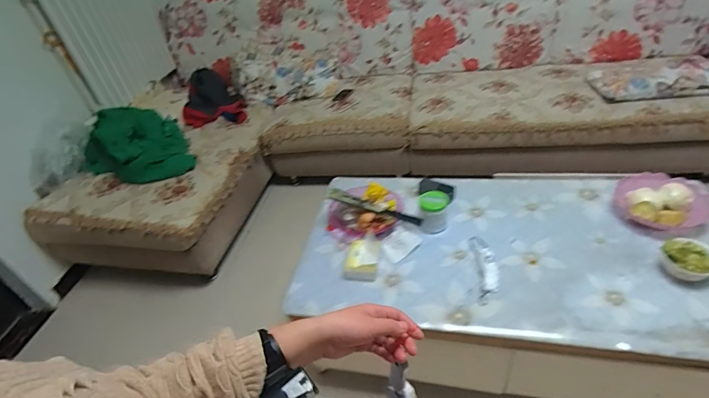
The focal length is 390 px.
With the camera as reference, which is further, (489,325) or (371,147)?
(371,147)

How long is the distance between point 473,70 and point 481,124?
56.4 centimetres

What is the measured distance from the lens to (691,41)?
193.9 cm

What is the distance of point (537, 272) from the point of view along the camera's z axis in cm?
111.2

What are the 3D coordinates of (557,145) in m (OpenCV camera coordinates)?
(0.929, -0.247, 1.779)

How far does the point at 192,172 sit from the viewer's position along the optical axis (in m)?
1.650

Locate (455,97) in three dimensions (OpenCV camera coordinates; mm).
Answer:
(501, -504, 1921)

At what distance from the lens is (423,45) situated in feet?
7.210

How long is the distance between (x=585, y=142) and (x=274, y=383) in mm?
1799

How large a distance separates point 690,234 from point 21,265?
243.8 centimetres

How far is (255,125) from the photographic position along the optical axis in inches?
76.82

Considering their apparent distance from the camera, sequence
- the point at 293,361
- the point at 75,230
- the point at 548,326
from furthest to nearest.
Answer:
the point at 75,230 > the point at 548,326 > the point at 293,361

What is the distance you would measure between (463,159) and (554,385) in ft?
3.579

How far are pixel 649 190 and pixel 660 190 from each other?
0.028 meters

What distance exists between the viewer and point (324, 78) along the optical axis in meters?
2.068

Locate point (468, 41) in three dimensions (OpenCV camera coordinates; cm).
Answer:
(62.8, -86.7, 214.3)

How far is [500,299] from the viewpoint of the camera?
105.7cm

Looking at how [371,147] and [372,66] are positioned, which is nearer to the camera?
[371,147]

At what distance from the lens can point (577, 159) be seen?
72.30 inches

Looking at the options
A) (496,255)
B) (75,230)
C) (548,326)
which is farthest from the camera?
(75,230)

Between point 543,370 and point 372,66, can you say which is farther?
point 372,66

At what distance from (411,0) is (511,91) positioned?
77.7 centimetres

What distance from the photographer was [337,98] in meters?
2.022
